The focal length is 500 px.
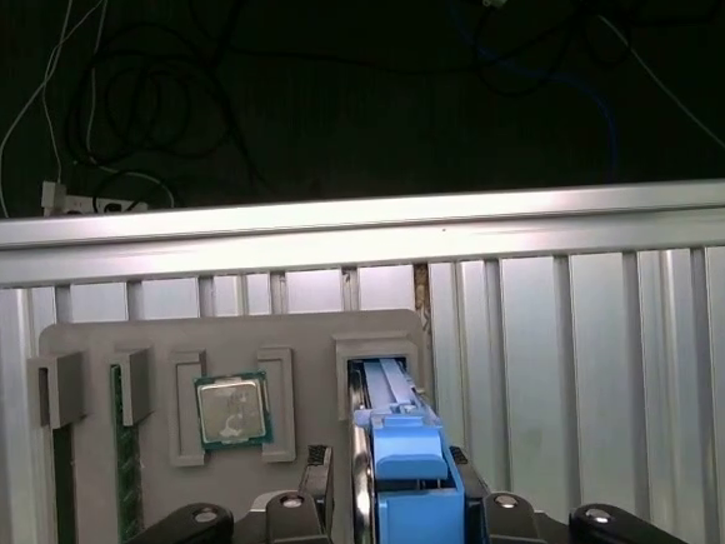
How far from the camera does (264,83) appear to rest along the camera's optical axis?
1.099 meters

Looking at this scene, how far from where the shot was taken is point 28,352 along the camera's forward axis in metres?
0.270

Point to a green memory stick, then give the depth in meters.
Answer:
(124, 457), 0.245 meters

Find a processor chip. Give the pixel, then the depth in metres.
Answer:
(234,410), 0.253 metres

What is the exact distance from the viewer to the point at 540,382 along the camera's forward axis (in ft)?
0.918

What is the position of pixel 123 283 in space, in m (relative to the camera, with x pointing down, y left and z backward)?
(0.006, 0.133, -0.272)

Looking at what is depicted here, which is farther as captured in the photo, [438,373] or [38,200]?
[38,200]

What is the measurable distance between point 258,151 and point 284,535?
107.9 cm

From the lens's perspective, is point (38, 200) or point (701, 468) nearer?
point (701, 468)

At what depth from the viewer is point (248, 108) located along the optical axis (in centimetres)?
109.8

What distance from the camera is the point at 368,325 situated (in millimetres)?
268

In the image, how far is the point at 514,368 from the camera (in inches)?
11.00

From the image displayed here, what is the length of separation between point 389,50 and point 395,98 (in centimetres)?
10.8

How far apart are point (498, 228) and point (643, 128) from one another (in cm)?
107.2

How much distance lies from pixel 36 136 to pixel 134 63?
275mm

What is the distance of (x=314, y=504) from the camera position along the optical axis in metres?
0.103

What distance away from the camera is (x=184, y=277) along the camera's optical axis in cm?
27.3

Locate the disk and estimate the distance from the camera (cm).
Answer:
(401, 467), 11.8 cm

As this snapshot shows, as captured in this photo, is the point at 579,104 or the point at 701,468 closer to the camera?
the point at 701,468

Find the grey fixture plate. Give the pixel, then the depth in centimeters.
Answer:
[96, 342], 26.1 centimeters

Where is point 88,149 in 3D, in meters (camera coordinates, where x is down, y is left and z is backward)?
(-0.274, 0.614, -1.093)
